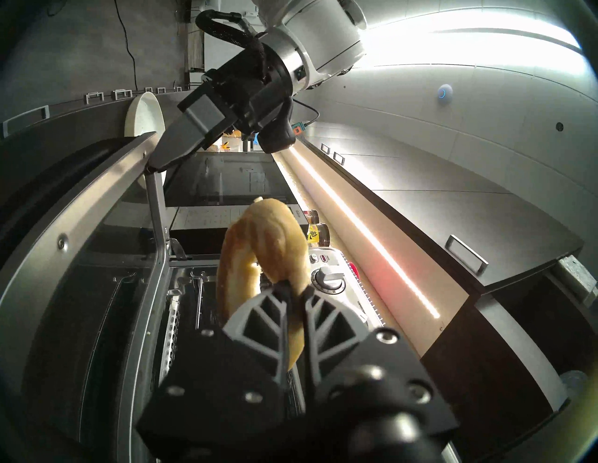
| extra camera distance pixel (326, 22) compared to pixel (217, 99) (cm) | 4.4 |
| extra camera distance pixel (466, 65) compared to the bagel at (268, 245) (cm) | 155.0 |
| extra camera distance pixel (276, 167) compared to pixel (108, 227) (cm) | 44.6 |
